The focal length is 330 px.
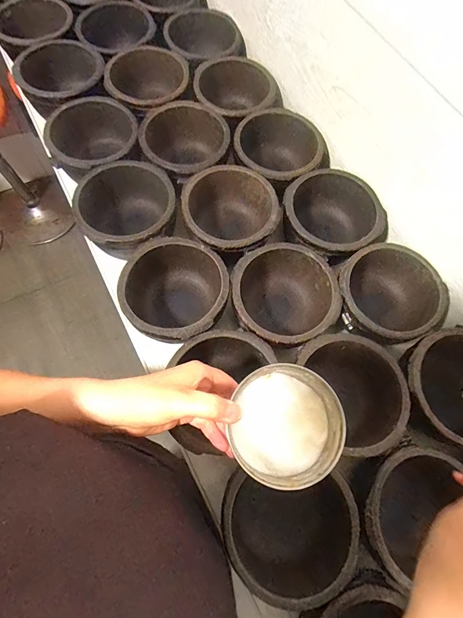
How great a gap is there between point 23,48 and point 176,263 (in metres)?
0.470

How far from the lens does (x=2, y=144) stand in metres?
1.353

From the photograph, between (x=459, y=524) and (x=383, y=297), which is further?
(x=383, y=297)

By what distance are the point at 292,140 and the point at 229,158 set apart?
6.01 inches

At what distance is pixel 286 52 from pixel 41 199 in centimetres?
135.7

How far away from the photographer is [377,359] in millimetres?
419

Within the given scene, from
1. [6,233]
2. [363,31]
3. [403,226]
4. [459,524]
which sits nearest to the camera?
[459,524]

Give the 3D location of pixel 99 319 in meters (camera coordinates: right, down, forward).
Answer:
(-0.581, 0.045, 1.448)

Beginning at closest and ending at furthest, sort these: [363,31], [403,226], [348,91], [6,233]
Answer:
[363,31], [348,91], [403,226], [6,233]

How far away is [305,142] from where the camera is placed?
2.015ft

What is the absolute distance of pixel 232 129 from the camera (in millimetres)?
538

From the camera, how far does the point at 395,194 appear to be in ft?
1.728

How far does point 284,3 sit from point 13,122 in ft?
4.018

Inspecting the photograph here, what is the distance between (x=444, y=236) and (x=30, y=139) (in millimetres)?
1582

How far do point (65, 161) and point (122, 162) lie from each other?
0.274ft

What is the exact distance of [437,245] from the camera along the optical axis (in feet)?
1.700

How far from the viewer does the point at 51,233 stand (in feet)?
4.956

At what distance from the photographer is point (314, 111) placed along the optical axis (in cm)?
55.0

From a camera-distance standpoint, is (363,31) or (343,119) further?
(343,119)

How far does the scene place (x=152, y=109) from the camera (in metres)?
0.544

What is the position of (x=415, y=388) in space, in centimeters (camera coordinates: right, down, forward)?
(22.8, 9.8, 40.5)

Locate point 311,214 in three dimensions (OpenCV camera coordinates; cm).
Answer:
(13.6, -16.1, 56.1)

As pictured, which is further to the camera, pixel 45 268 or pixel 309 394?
pixel 45 268
